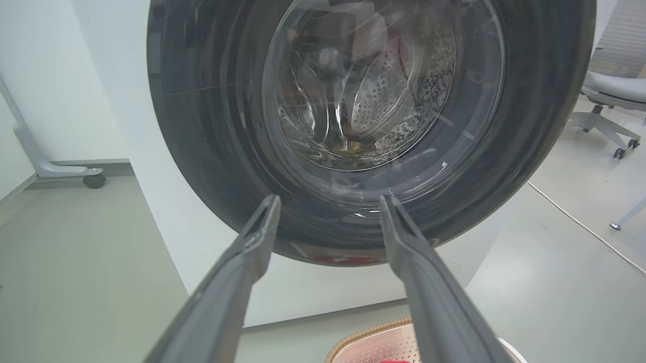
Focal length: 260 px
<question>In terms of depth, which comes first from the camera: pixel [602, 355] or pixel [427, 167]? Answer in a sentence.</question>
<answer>Measured from the camera, the closer of pixel [602, 355] and pixel [427, 167] is pixel [427, 167].</answer>
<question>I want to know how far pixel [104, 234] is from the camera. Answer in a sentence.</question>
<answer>Along the camera's viewing axis, pixel [104, 234] is 63.4 centimeters out.</answer>
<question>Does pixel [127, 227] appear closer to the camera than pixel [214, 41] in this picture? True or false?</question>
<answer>False.</answer>
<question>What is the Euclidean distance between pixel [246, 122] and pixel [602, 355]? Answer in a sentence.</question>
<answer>Pixel [246, 122] and pixel [602, 355] are 95.8 centimeters apart.</answer>
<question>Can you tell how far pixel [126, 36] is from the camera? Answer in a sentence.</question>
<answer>The camera sees pixel [126, 36] at a depth of 22.3 centimeters.</answer>
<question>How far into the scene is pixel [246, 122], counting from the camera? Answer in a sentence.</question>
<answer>In this image, the depth of pixel [246, 122] is roughly 28.6 centimeters.</answer>
